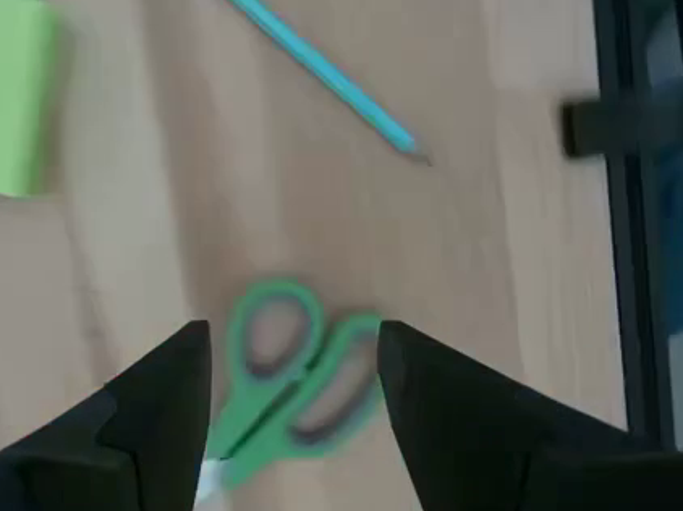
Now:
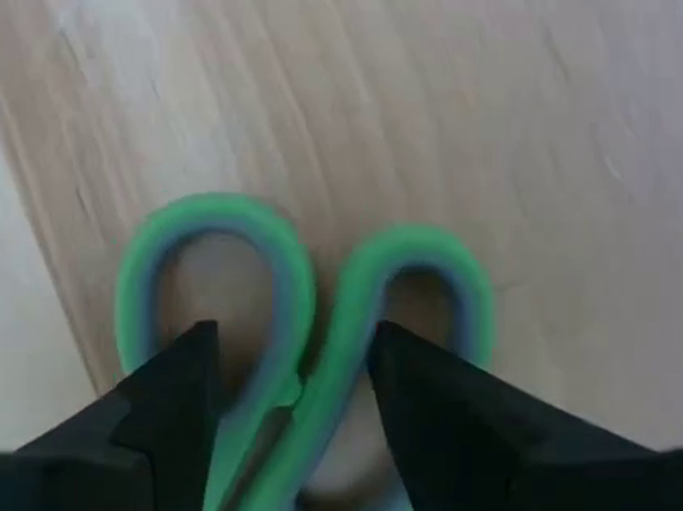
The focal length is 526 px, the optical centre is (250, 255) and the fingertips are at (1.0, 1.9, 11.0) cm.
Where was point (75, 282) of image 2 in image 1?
[200, 309]
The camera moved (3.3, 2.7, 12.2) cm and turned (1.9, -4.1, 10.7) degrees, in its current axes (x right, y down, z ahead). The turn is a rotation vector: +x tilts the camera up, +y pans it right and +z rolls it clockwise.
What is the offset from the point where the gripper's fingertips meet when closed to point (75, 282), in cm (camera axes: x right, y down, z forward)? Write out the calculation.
Match in image 1: (200, 309)
Lens distortion: small
With the camera's turn undone = (200, 309) rotated by (-1.9, 4.1, -10.7) degrees = (250, 331)
Disparity in x = 250 - 75 = 175 px
Pixels from centre = 250 - 250 = 0 px
Depth = (focal length * move right - pixels from centre * move ahead) / disparity = (526 * 3.3 - 0 * 12.2) / 175 = (1735.8 - 0) / 175 = 1735.8 / 175 = 9.9 cm
Right of the camera = (x - centre x) * depth / focal length = (75 - 250) * 9.9 / 526 = -3.3 cm
Down from the camera = (y - centre y) * depth / focal length = (282 - 255) * 9.9 / 526 = 0.5 cm
Offset = (right, down, depth) - fingertips = (-3.3, 0.5, 9.9) - (1.0, 1.9, 11.0) = (-4.3, -1.4, -1.1) cm
Is that point where the fingertips would close? maybe
